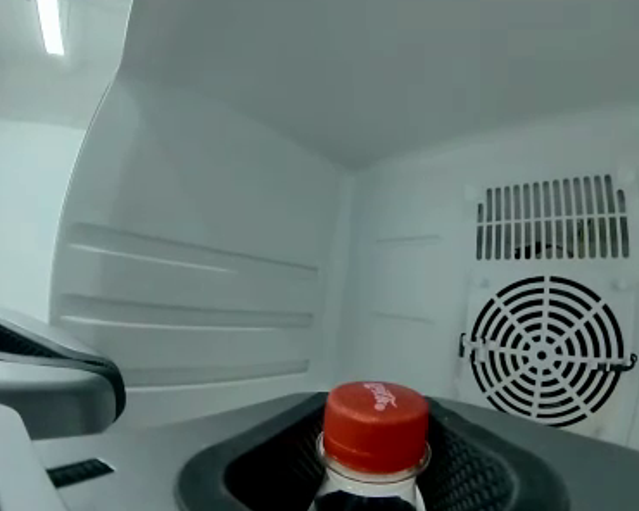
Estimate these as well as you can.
depth to the spot at pixel (541, 275) (meters): 0.106
depth to the spot at pixel (209, 283) (meters): 0.173
depth to the spot at pixel (166, 244) (meters): 0.158
